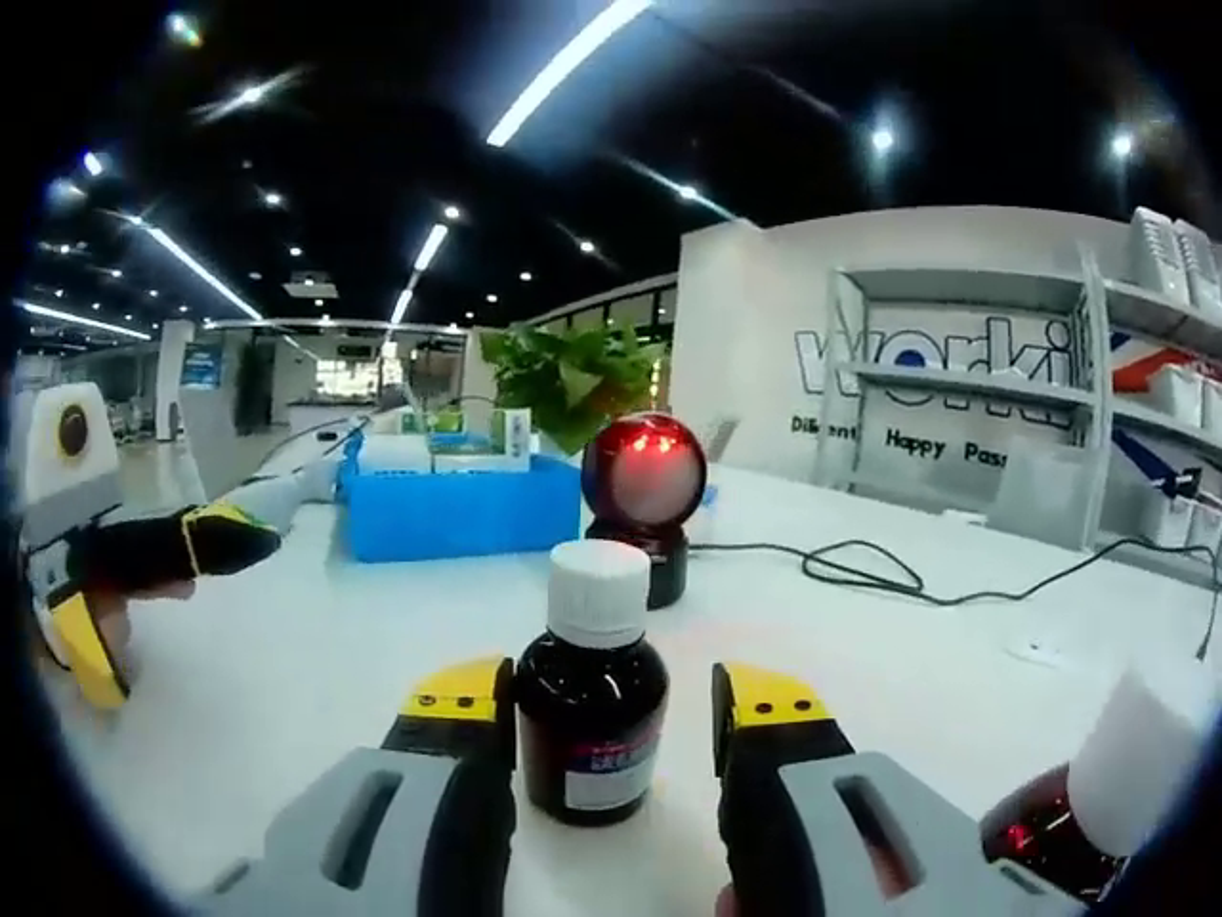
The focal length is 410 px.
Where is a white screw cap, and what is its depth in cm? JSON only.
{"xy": [600, 577], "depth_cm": 9.9}
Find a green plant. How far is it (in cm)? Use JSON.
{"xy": [579, 381], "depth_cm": 59.8}
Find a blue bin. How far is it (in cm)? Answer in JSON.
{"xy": [405, 514], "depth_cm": 29.8}
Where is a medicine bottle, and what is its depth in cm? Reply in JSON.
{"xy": [592, 686], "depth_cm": 9.5}
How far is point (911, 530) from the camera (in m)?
0.542
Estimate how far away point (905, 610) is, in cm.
27.4
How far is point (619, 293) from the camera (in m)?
4.790
